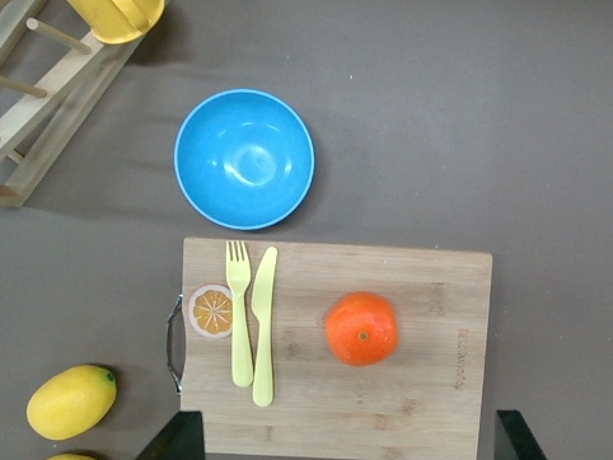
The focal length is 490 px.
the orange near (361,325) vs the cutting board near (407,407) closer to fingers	the orange
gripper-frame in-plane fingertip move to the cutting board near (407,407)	right 38 millimeters, down 158 millimeters
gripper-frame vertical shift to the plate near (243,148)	up 122 millimeters
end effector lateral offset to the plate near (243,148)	left 133 millimeters
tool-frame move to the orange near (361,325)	left 9 millimeters, down 51 millimeters, forward 304 millimeters
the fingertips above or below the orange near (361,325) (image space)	below
